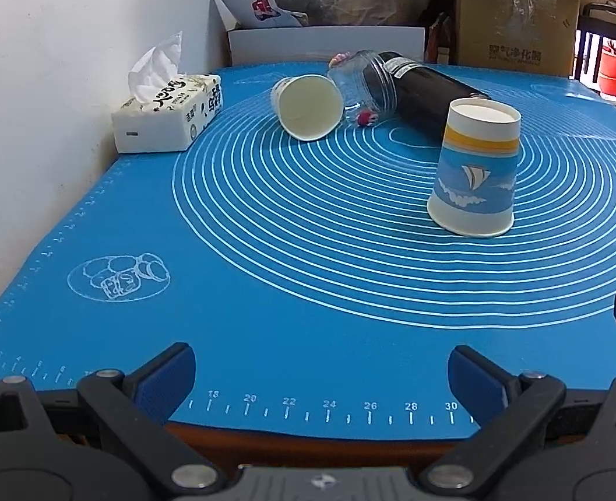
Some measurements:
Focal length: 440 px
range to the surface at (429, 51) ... 27.6 inches
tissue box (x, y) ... (170, 116)
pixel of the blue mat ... (266, 286)
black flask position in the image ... (426, 93)
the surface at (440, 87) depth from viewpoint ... 15.7 inches
